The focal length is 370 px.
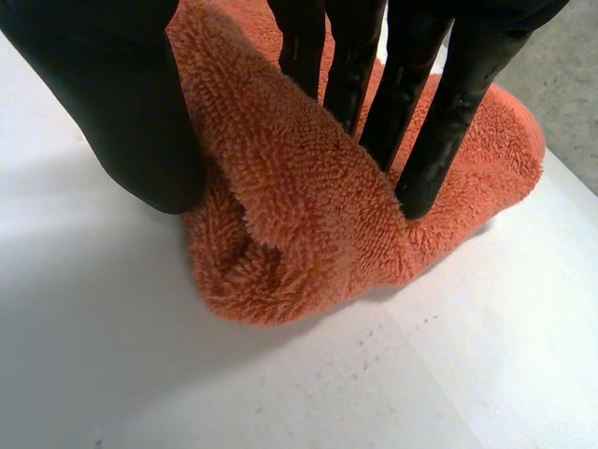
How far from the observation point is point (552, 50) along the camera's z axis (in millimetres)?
523

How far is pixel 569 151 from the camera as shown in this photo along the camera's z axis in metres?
0.529

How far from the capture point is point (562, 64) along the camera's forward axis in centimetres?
51.8

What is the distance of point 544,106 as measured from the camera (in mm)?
541

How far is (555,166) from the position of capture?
1.618 ft

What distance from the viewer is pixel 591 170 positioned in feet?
1.694

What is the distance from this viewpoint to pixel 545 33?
0.525 metres

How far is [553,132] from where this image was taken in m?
0.539
